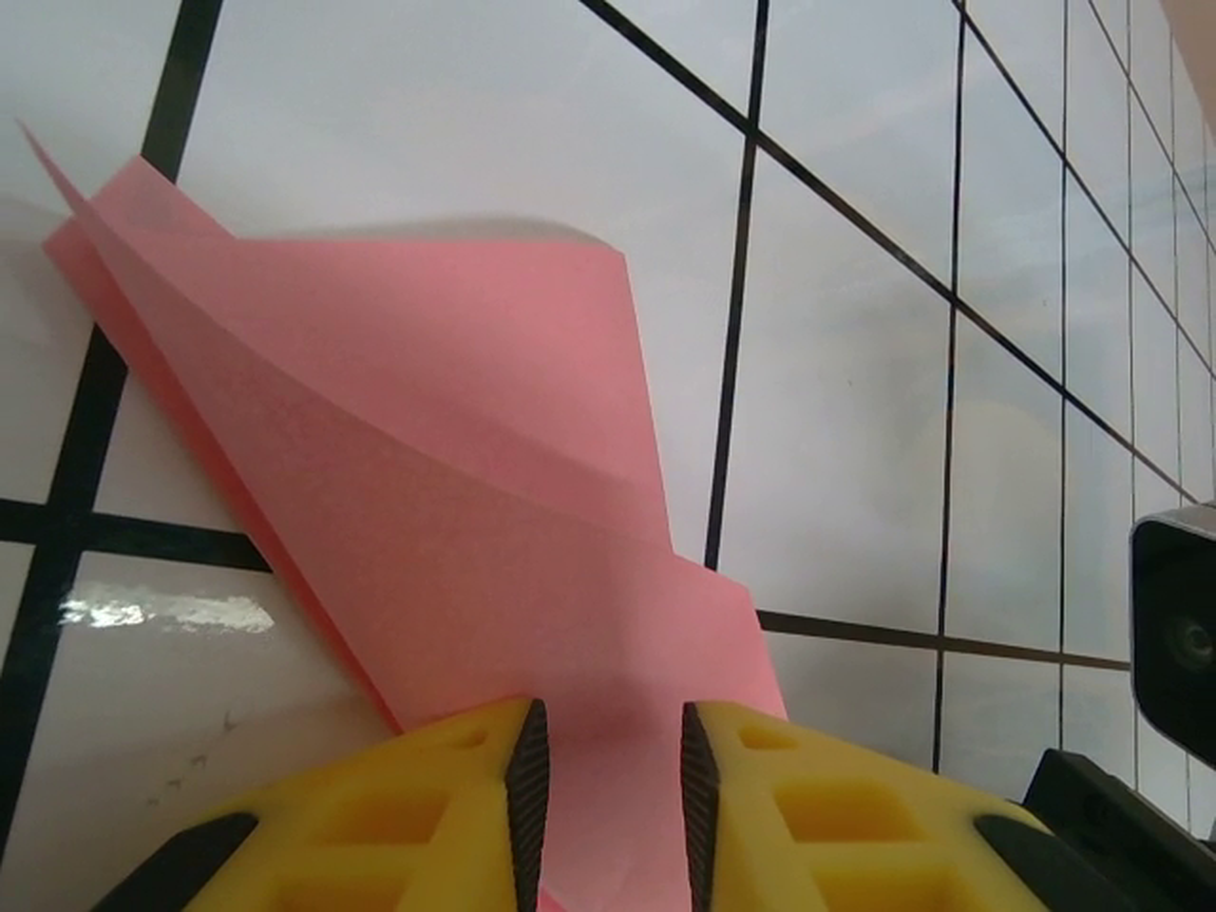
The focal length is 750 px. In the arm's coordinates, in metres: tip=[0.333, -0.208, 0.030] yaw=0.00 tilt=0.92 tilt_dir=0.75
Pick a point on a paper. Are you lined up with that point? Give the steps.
Paper: at (415, 417)
Spot straight below the gripper: (563, 720)
Gap right in the image ≈ -0.021 m
Gap up in the image ≈ 0.039 m
Image right, in the arm's axes = (cos(yaw), sin(yaw)) = (cos(0.00), sin(0.00)) = (1.000, 0.000)
Image up, in the arm's axes = (-sin(yaw), cos(yaw)) = (0.000, 1.000)
Move = gap right × image right + gap up × image up = -0.021 × (1.000, 0.000) + 0.039 × (0.000, 1.000) = (-0.021, 0.039) m
Target = tip + move = (0.333, -0.208) + (-0.021, 0.039) = (0.312, -0.169) m
Length of the move = √((-0.021)² + 0.039²) = 0.044 m
Lined up (within 0.02 m)? 0.044 ≥ 0.02, so no
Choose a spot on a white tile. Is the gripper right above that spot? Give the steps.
White tile: at (838, 441)
Spot straight below the gripper: (563, 720)
Gap right in the image ≈ 0.090 m
Gap up in the image ≈ 0.047 m
Image right, in the arm's axes = (cos(yaw), sin(yaw)) = (cos(0.00), sin(0.00)) = (1.000, 0.000)
Image up, in the arm's axes = (-sin(yaw), cos(yaw)) = (0.000, 1.000)
Move = gap right × image right + gap up × image up = 0.090 × (1.000, 0.000) + 0.047 × (0.000, 1.000) = (0.090, 0.047) m
Target = tip + move = (0.333, -0.208) + (0.090, 0.047) = (0.423, -0.161) m
Length of the move = √(0.090² + 0.047²) = 0.102 m
Lined up (within 0.02 m)? 0.102 ≥ 0.02, so no
